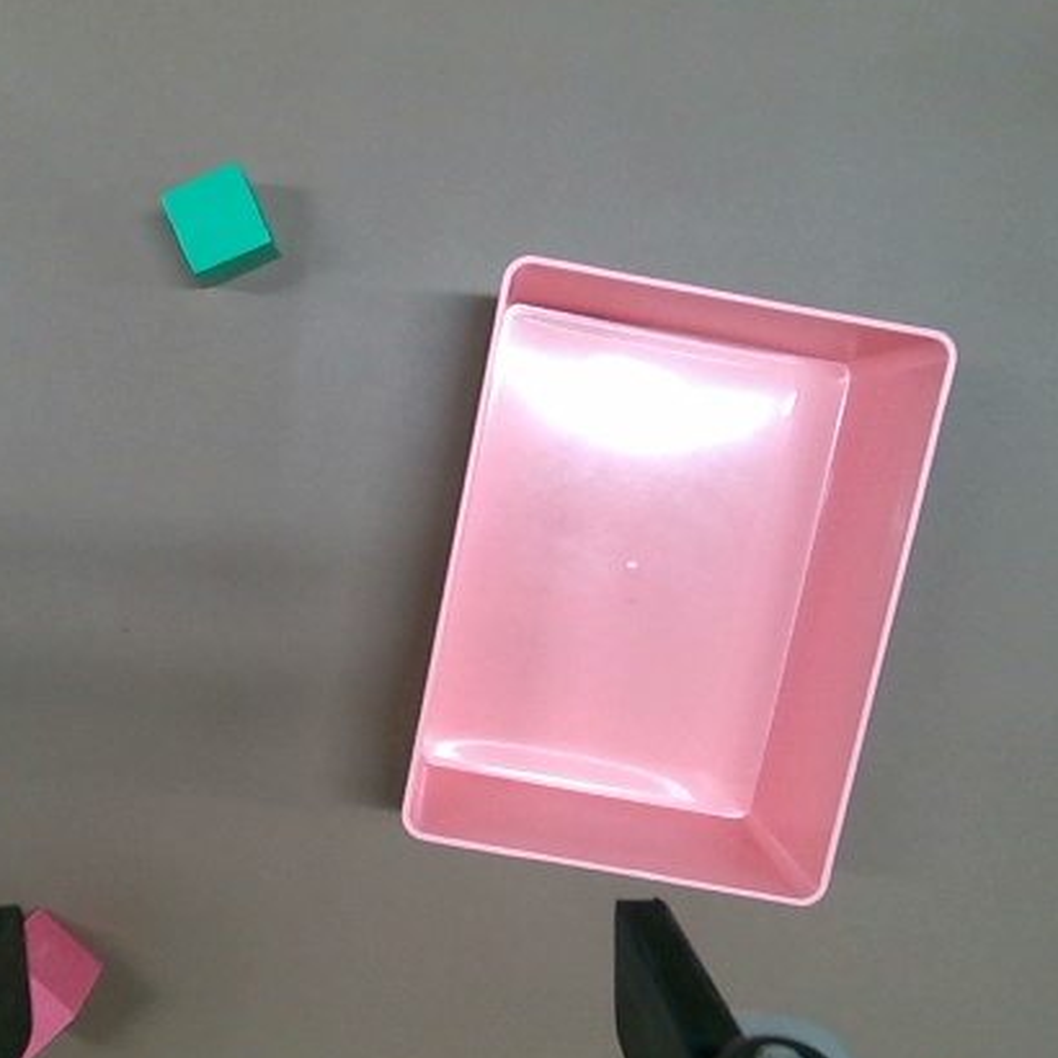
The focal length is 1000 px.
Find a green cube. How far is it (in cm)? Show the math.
Position in the image: (218, 220)
Opposite edges: (199, 176), (240, 271)
Apparent size = √((240 − 199)² + (271 − 176)²) = 103 px
True size ≈ 5.6 cm
Depth = focal length × true size ÷ apparent size = 1000 × 5.6 ÷ 103 = 54.4 cm
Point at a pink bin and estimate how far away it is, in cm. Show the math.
Position in the image: (700, 465)
Opposite edges: (624, 871), (733, 296)
Apparent size = √((733 − 624)² + (871 − 296)²) = 585 px
True size ≈ 33.0 cm
Depth = focal length × true size ÷ apparent size = 1000 × 33.0 ÷ 585 = 56.4 cm
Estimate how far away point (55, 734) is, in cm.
66.1
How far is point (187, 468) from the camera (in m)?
0.634
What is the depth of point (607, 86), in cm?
59.6
